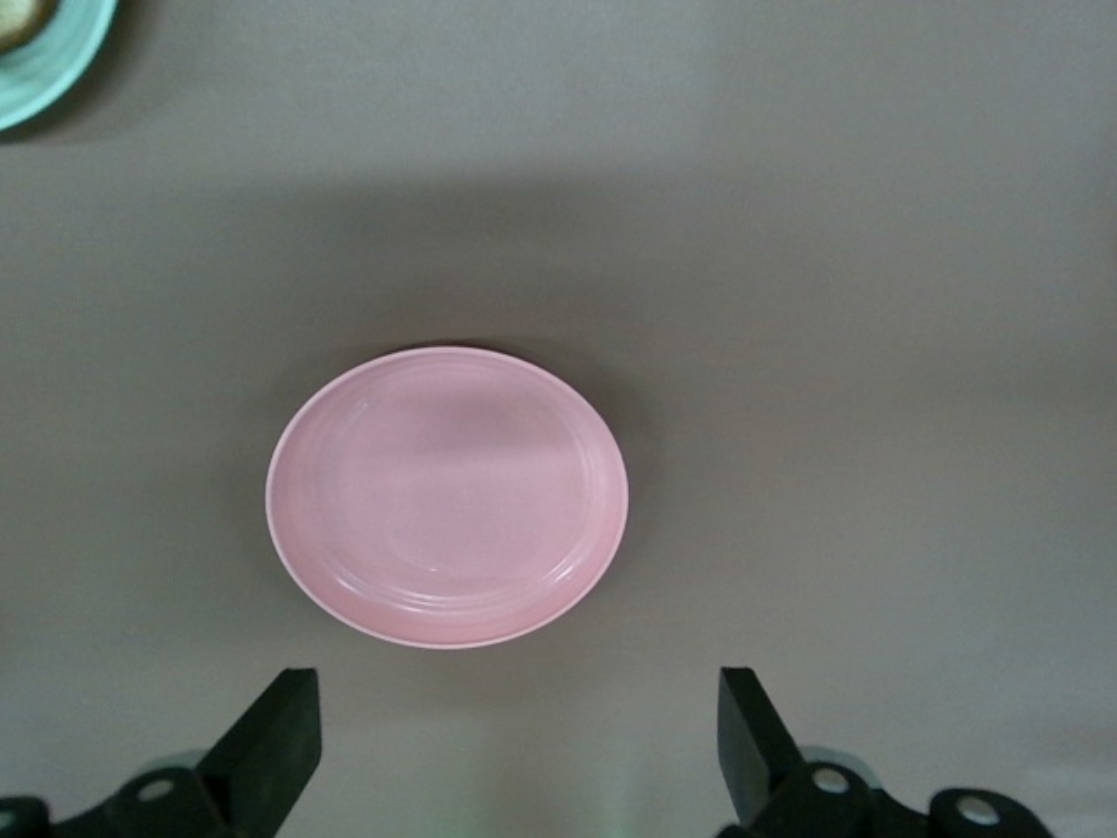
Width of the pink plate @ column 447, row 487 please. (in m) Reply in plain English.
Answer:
Width-wise, the pink plate @ column 447, row 487 comes in at 0.196 meters.
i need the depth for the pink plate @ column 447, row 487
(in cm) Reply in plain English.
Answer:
The range from the camera to the pink plate @ column 447, row 487 is 39.3 centimeters.
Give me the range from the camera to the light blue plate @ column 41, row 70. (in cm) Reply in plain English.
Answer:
The depth of the light blue plate @ column 41, row 70 is 27.4 centimeters.
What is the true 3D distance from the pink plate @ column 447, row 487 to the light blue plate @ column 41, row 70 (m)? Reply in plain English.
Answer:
Straight-line distance, the pink plate @ column 447, row 487 to the light blue plate @ column 41, row 70: 0.261 meters.
